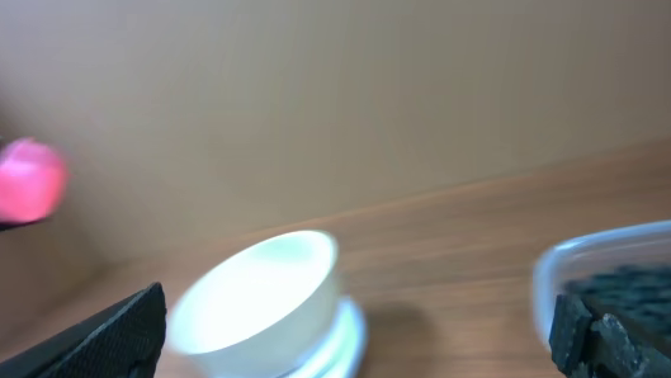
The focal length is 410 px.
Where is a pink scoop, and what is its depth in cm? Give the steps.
Location: (24, 174)
Opposite edges: (20, 222), (26, 138)
Size in pixels = √((26 - 20)² + (222 - 138)²) = 84 px
True size ≈ 7.4 cm
Distance = focal length · true size / size in pixels = 410 · 7.4 / 84 = 36.1 cm
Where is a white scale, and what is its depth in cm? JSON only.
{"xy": [326, 372], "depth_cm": 35.2}
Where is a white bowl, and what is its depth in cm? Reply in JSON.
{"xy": [261, 283], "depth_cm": 45.8}
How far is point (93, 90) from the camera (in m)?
0.784
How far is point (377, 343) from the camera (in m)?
0.398
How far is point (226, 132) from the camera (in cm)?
73.5
